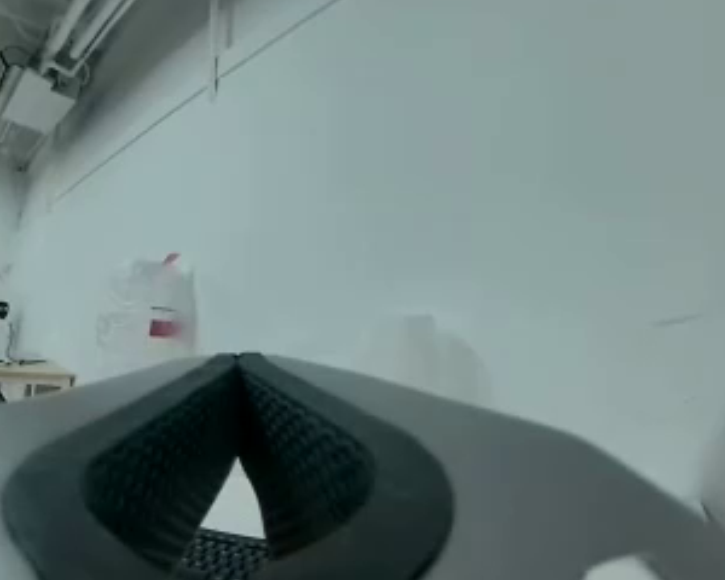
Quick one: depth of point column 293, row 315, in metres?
1.035 m
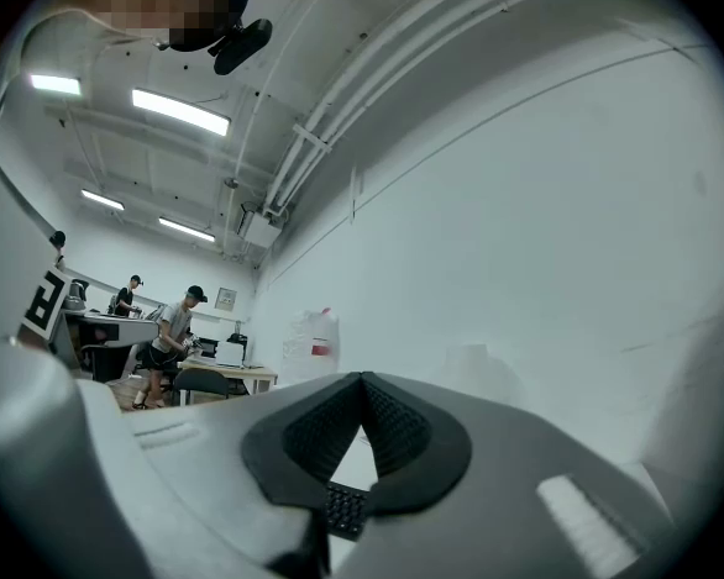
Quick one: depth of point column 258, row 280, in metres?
4.697 m
